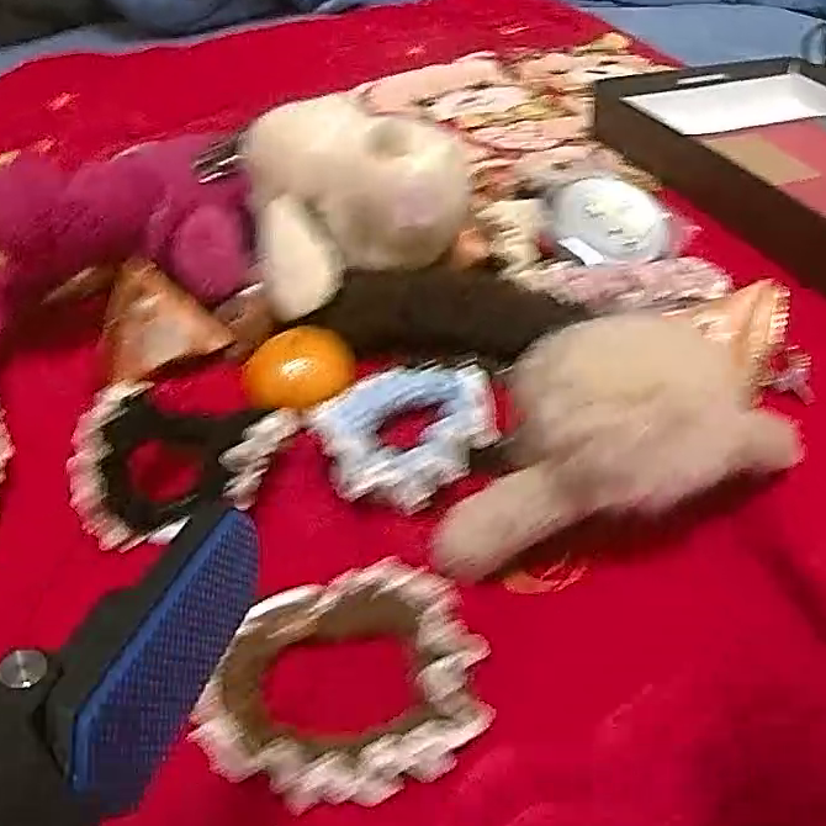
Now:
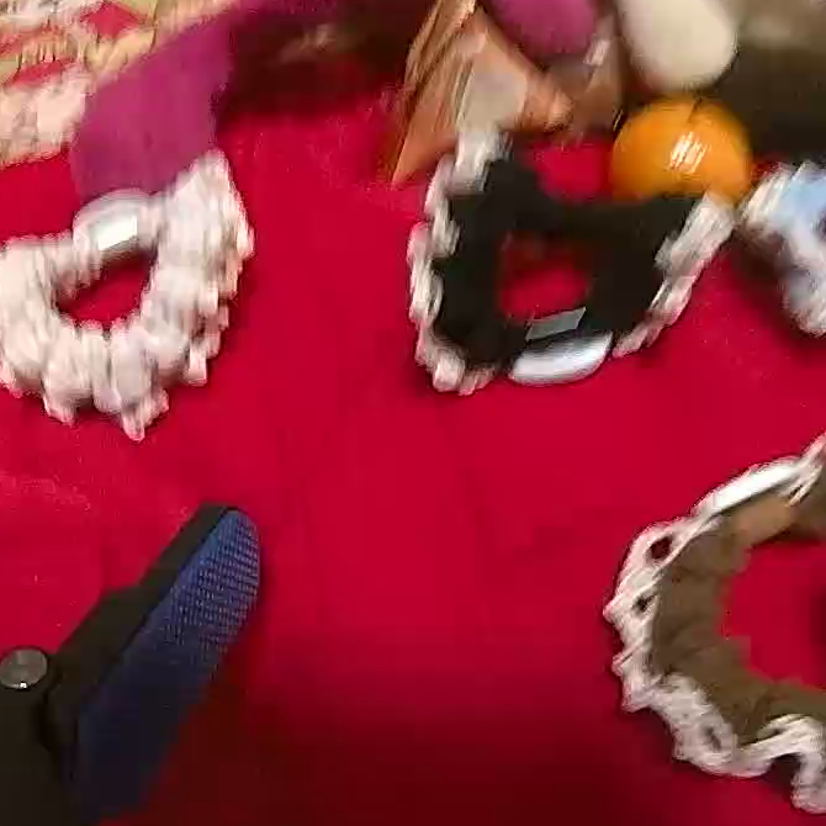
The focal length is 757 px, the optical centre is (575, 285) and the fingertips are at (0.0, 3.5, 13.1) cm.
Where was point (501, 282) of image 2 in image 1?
[136, 479]
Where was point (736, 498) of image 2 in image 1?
[258, 614]
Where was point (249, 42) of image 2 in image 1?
[16, 298]
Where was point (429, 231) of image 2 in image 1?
[90, 448]
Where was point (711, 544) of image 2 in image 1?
[249, 643]
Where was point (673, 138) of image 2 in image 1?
[282, 359]
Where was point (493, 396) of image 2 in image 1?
[139, 552]
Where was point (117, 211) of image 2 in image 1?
out of view
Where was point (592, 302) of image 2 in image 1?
[202, 488]
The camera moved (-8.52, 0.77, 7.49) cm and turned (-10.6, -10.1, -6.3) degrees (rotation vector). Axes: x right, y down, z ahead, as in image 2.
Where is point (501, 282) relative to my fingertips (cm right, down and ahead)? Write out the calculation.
Same point in image 1: (136, 479)
Lens distortion: too large to triangulate
Depth by eye: about 15.6 cm
Right of the camera = (x - centre x) * depth / focal length = (501 - 575) * 15.6 / 757 = -1.5 cm
Down from the camera = (y - centre y) * depth / focal length = (282 - 285) * 15.6 / 757 = -0.1 cm
Offset = (right, down, depth) - fingertips = (-1.5, -0.1, 15.6) - (0.0, 3.5, 13.1) = (-1.5, -3.6, 2.5) cm
Would closing now pinch that exact spot? no
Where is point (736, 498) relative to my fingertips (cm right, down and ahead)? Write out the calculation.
Same point in image 1: (258, 614)
Lens distortion: too large to triangulate
Depth by eye: about 12.7 cm
Right of the camera: about 2.8 cm
Down from the camera: about 3.7 cm
Offset = (right, down, depth) - fingertips = (2.8, 3.7, 12.7) - (0.0, 3.5, 13.1) = (2.8, 0.2, -0.4) cm
Would closing now pinch that exact spot? maybe
